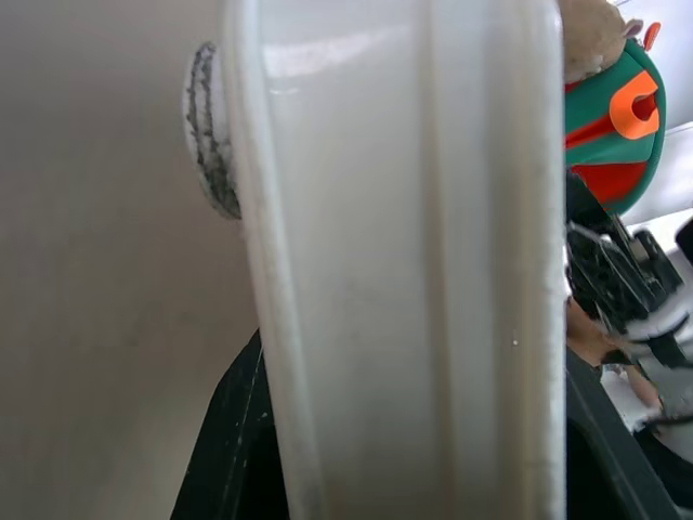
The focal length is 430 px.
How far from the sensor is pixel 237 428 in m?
0.063

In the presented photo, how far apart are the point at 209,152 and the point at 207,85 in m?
0.010

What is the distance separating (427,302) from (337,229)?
15 mm

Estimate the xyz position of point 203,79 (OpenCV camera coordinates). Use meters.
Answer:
(-0.022, -0.028, 0.064)

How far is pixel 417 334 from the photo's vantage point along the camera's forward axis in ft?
0.186

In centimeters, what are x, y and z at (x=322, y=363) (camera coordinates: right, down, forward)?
(-0.3, 1.4, 5.7)

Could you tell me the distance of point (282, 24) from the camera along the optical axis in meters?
0.055

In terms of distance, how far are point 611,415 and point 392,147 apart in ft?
0.174

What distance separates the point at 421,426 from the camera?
0.058 meters

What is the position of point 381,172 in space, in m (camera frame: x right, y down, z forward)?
(0.005, -0.012, 0.055)

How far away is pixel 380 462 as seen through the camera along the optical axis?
59 mm

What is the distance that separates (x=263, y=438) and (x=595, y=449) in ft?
0.158

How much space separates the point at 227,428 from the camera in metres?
0.063

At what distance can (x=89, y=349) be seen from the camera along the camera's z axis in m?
0.139

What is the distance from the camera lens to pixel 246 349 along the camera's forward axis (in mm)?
76

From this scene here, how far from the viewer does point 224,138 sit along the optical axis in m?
0.063

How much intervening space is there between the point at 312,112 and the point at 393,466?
0.049 m

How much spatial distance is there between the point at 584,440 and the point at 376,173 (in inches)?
1.95
